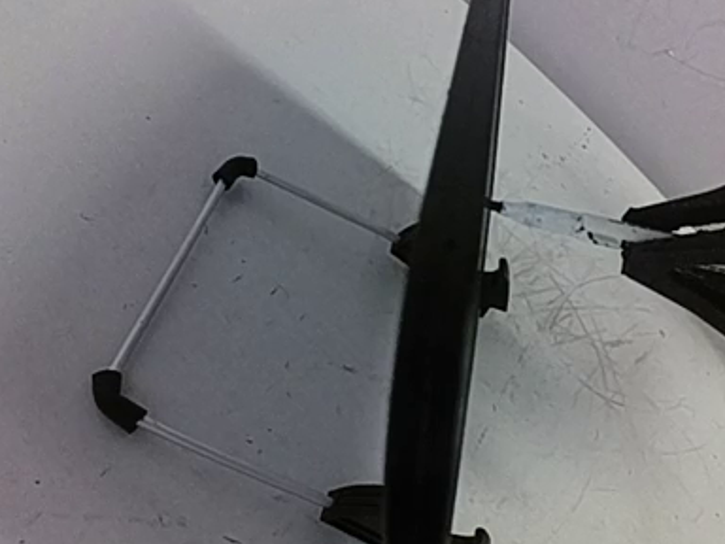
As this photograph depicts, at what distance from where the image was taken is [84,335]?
24.0cm

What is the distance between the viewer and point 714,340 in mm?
498

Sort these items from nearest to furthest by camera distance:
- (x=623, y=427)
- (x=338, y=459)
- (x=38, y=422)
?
(x=38, y=422) → (x=338, y=459) → (x=623, y=427)

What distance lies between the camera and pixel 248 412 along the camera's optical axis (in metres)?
0.257

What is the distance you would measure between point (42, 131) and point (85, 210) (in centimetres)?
5.2

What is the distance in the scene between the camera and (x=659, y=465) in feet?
1.195

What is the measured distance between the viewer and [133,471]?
0.718 ft

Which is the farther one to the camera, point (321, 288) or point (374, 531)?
point (321, 288)

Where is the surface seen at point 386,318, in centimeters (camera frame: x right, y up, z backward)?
(1.2, -2.3, -32.6)

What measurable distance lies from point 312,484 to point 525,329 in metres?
0.181

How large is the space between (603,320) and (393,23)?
30.9cm

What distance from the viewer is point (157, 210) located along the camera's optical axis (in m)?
0.293

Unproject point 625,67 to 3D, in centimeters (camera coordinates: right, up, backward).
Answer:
(28.2, 22.2, -62.9)

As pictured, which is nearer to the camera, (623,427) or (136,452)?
(136,452)

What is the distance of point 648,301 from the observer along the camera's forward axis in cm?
47.7

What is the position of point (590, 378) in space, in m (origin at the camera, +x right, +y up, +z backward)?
(0.141, -0.067, -0.380)

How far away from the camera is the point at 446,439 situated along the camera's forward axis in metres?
0.062

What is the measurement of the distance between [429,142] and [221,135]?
0.162m

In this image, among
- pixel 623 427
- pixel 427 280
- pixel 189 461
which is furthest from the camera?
pixel 623 427

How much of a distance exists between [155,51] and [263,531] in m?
0.276

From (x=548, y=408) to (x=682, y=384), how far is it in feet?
0.519

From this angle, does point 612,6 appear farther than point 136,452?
Yes

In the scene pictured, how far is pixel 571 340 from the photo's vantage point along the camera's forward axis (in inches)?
15.45
